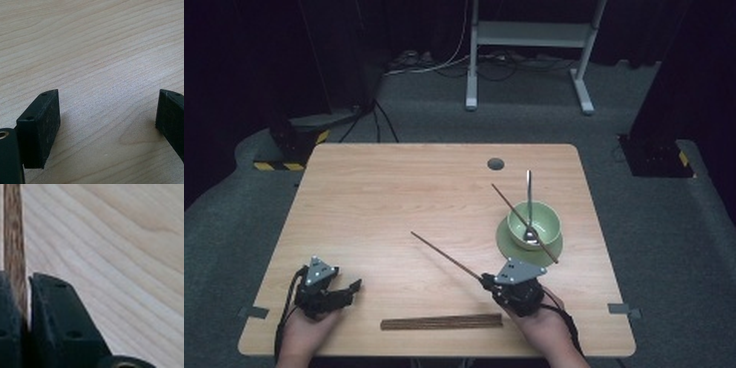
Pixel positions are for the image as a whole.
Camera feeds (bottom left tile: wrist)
Need to know the nearer one: pixel (83,366) or pixel (166,310). Answer: Pixel (83,366)
how much behind pixel (15,352) is pixel (124,258) Answer: 5.4 inches
What distance separates pixel (151,243) from the camera? Answer: 8.9 inches
Find the real distance, not the image one, between pixel (166,310) and pixel (131,271). Answer: 1.0 inches
